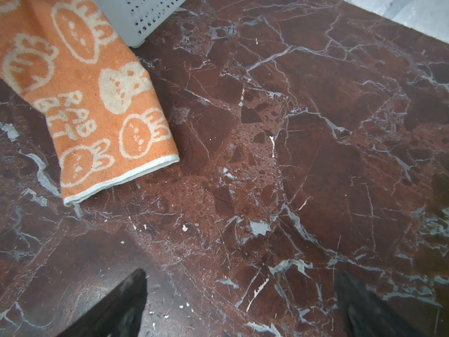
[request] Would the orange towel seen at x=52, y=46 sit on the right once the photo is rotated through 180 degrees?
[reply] yes
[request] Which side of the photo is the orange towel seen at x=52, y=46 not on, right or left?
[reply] right
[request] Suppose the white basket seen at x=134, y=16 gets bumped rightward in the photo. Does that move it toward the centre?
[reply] yes
